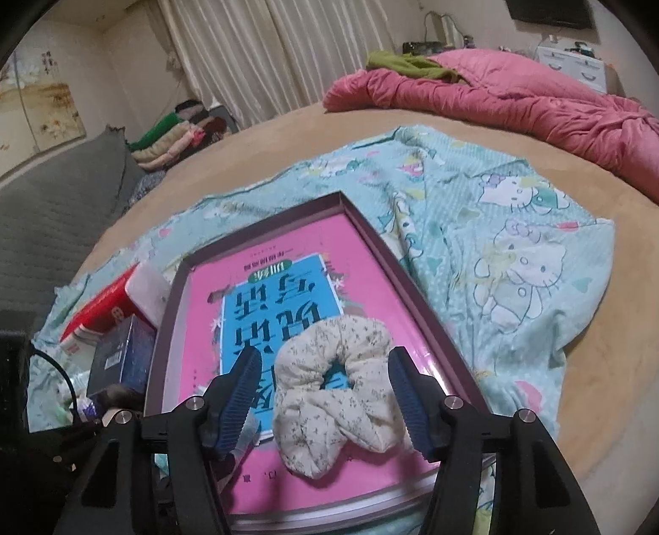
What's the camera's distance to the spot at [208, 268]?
About 12.2 inches

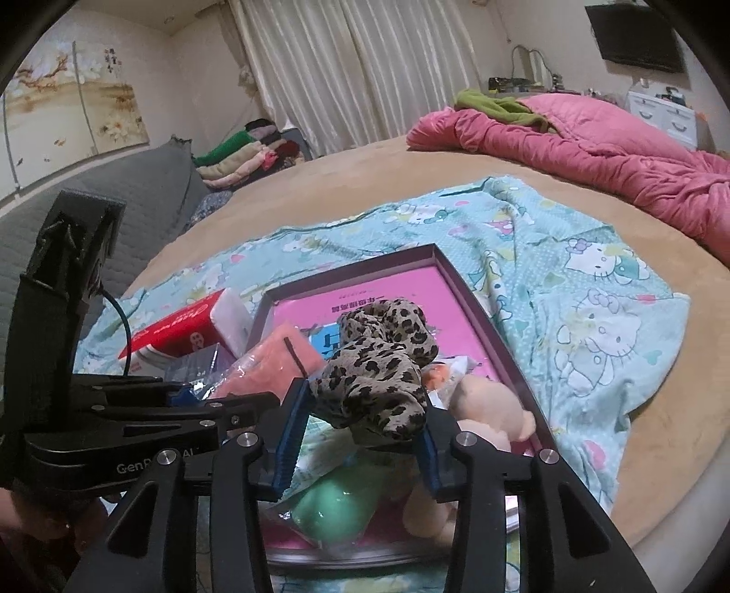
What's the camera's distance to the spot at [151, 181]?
About 41.5 inches

